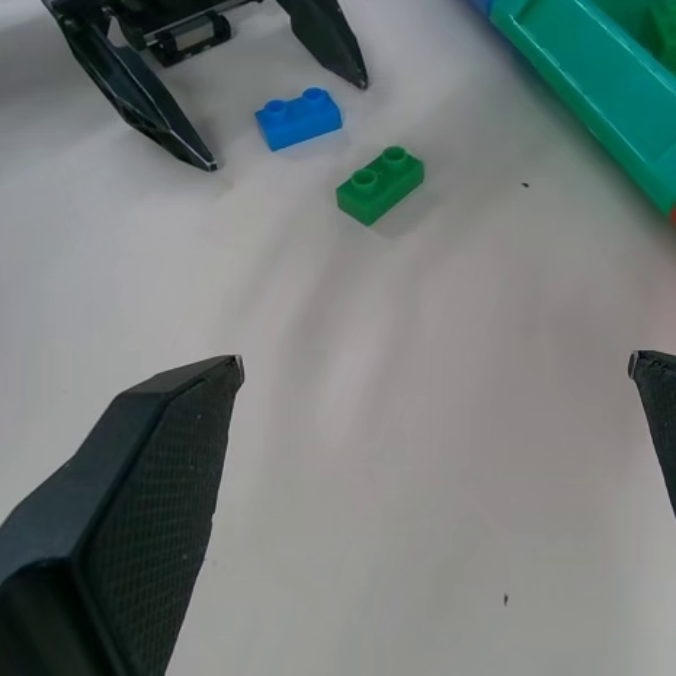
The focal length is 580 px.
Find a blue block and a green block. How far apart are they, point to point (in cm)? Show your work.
Blue block: pixel (292, 122), depth: about 22.9 cm
Green block: pixel (380, 185), depth: about 21.3 cm
Gap in the image plane: about 4.6 cm
Depth gap = 22.9 - 21.3 = 1.6 cm
Total distance = sqrt(gap in the image plane^2 + depth gap^2) = sqrt(4.6^2 + 1.6^2) = 4.9 cm
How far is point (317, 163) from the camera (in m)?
0.231
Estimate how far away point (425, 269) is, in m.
0.208
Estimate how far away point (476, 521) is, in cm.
16.1
